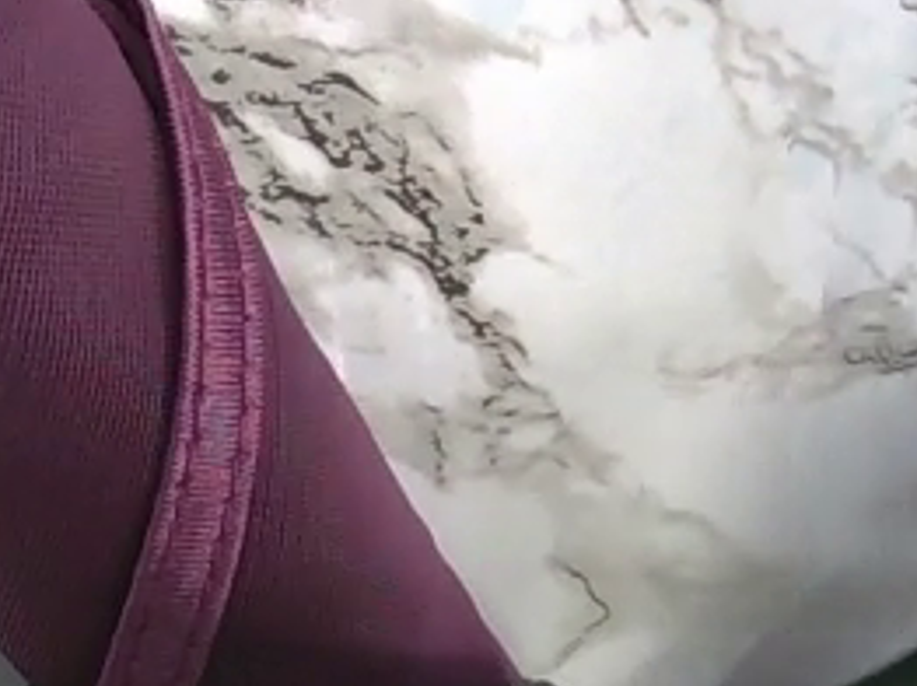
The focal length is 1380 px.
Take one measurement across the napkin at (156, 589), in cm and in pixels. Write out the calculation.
Real size ≈ 4.1 cm
Edges: (28, 681), (370, 438)
Size in pixels = √((370 - 28)² + (681 - 438)²) = 420 px
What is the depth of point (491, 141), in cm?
14.8
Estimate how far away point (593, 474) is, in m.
0.180
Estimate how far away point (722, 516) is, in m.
0.199
